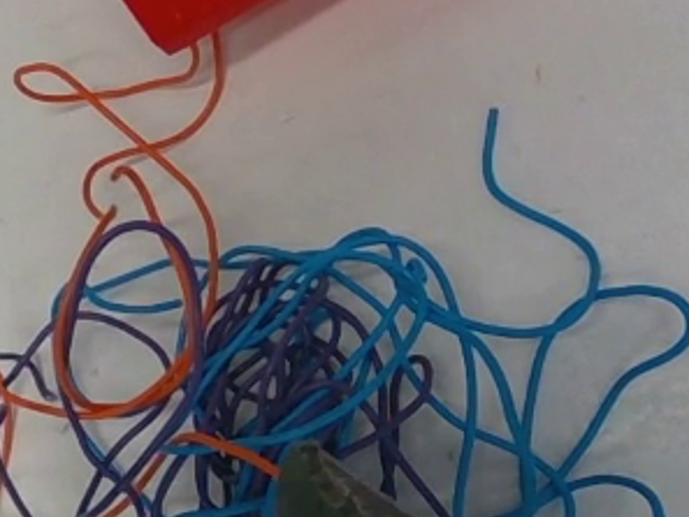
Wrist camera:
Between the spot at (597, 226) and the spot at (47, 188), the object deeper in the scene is the spot at (47, 188).
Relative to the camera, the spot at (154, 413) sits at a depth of 9.7 in.
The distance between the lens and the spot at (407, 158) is 9.5 in.
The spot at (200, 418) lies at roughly 9.0 in from the camera.
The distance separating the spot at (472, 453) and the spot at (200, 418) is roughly 2.3 in.
